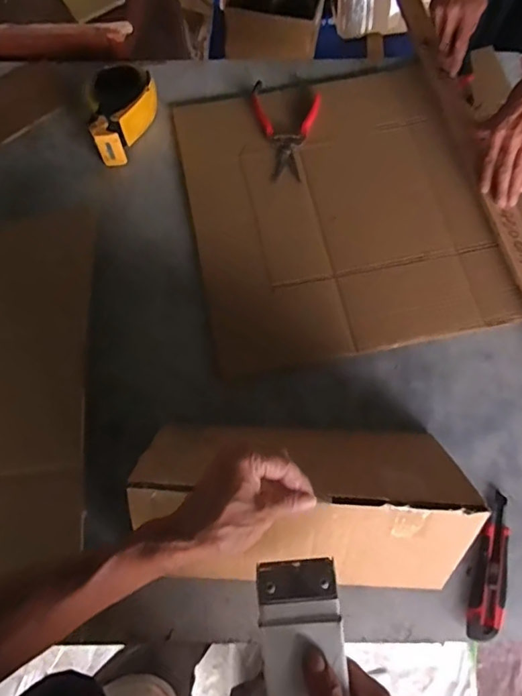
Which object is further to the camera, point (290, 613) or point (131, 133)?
point (131, 133)

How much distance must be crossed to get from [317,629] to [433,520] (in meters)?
0.168

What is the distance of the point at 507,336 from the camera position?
720 millimetres

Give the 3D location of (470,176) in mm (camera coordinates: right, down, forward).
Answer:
(339, -279, 811)

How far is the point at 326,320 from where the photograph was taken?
0.725m

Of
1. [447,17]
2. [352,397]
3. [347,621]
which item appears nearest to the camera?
[347,621]

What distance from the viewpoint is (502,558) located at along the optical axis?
0.626 metres

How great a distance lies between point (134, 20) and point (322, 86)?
392 millimetres

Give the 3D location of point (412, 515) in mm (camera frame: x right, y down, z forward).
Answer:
(150, 166, 496)

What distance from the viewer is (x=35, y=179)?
810 millimetres

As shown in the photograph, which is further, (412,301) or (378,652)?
(378,652)

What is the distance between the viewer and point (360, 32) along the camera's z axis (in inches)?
69.74

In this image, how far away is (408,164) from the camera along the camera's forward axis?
0.829 m

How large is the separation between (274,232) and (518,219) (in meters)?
0.373

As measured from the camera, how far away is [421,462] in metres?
0.588

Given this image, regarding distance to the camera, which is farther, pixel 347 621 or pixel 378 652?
pixel 378 652

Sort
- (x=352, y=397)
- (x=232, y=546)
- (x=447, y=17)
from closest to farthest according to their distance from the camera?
(x=232, y=546) → (x=352, y=397) → (x=447, y=17)

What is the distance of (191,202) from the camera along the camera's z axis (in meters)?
0.802

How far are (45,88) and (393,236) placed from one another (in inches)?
25.01

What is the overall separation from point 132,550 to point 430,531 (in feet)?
1.000

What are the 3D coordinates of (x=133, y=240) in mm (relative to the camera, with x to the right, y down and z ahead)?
(-194, -164, 764)

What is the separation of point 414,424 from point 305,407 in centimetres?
15.3

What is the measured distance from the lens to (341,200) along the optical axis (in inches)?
31.65
